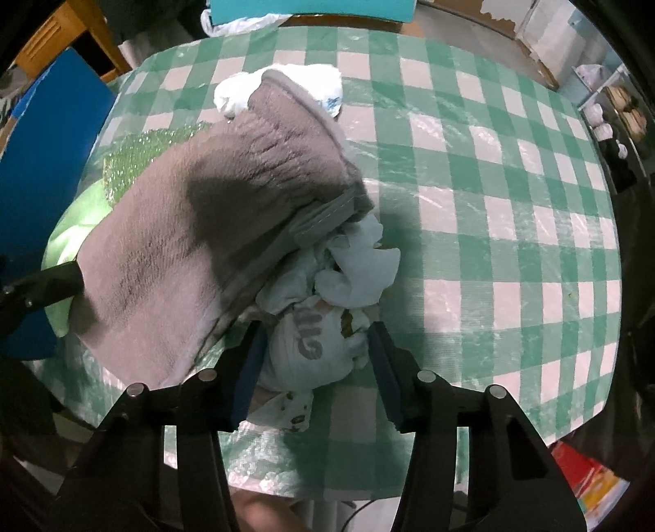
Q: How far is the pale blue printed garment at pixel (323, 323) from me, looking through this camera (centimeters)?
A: Approx. 11.5 cm
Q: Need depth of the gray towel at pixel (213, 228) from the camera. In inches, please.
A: Approx. 3.8 in
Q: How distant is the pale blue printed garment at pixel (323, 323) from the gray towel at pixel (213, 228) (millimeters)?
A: Approx. 64 mm
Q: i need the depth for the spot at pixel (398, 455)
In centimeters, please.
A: Approx. 12.1 cm
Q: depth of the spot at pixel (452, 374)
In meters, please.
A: Approx. 0.139 m
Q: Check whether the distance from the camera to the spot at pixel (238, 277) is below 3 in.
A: No
